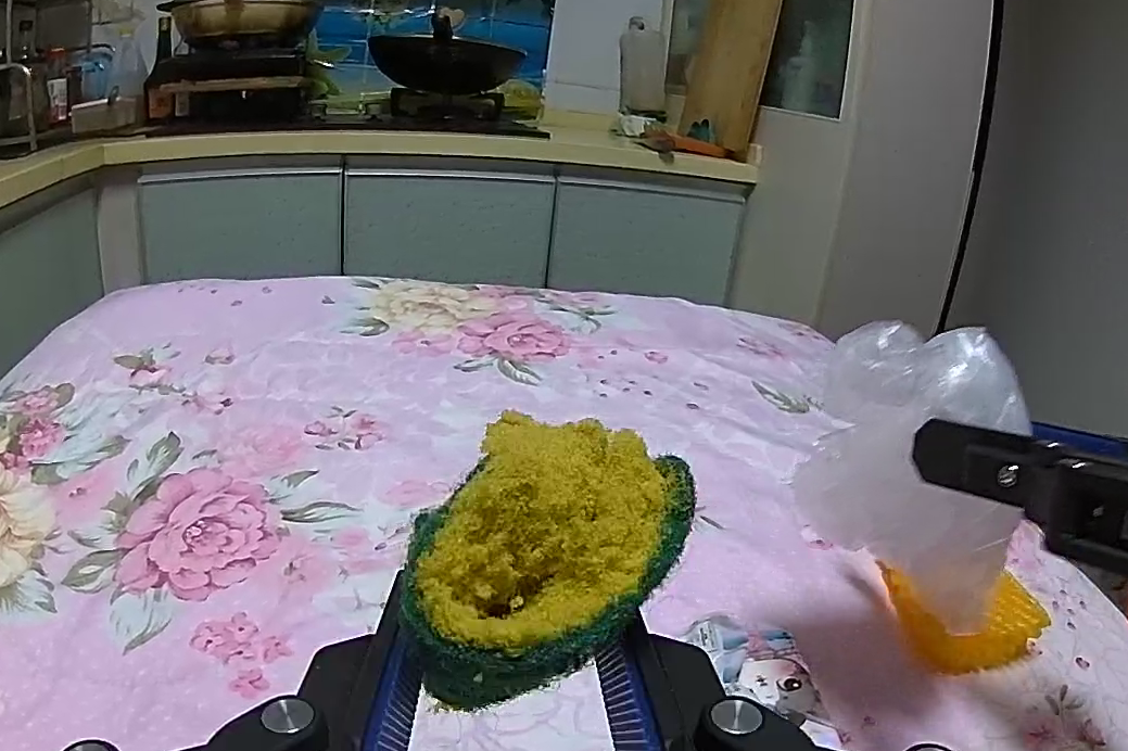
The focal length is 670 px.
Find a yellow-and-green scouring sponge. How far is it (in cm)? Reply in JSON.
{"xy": [567, 523], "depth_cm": 8.9}
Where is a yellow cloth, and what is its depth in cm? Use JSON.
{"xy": [1013, 616], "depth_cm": 21.4}
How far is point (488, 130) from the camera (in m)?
1.10
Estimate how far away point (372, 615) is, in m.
0.24
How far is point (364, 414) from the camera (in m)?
0.36
